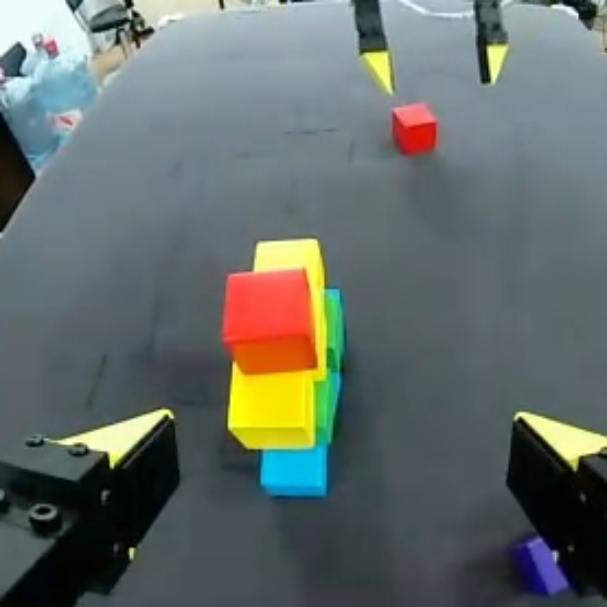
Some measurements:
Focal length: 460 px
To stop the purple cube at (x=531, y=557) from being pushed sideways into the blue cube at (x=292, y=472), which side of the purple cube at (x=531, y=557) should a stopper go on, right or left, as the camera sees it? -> left
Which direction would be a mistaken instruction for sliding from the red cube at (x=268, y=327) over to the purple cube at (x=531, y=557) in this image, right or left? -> left
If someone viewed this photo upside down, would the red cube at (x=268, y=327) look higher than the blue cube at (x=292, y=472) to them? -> no
